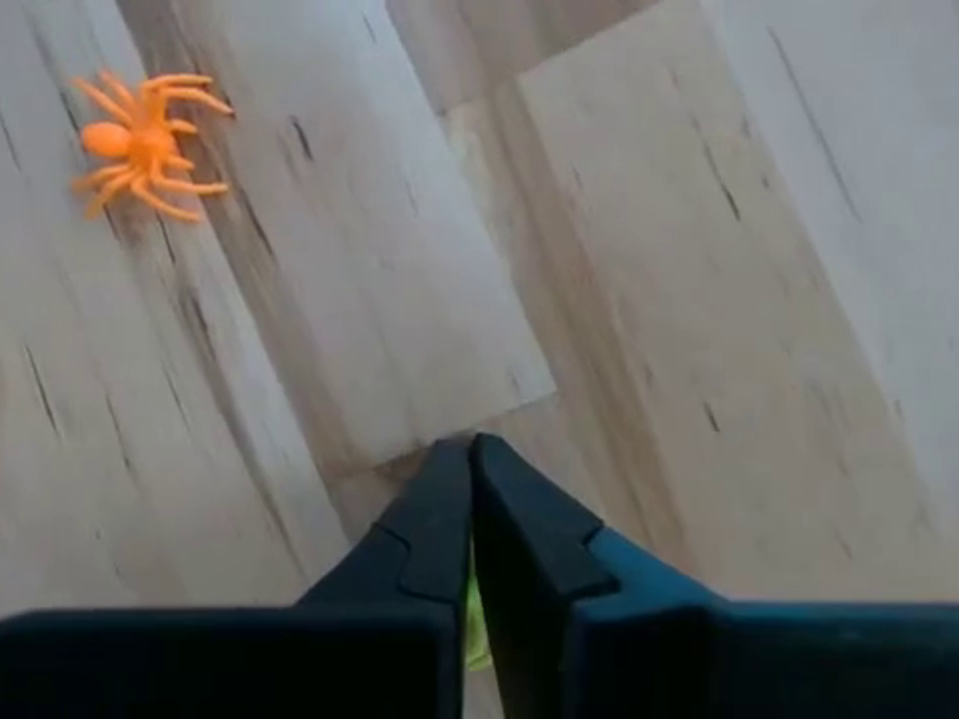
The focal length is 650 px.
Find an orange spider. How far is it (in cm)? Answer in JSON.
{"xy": [144, 142], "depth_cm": 9.2}
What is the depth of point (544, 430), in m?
0.089
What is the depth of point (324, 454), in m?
0.094
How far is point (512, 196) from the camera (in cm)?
8.6
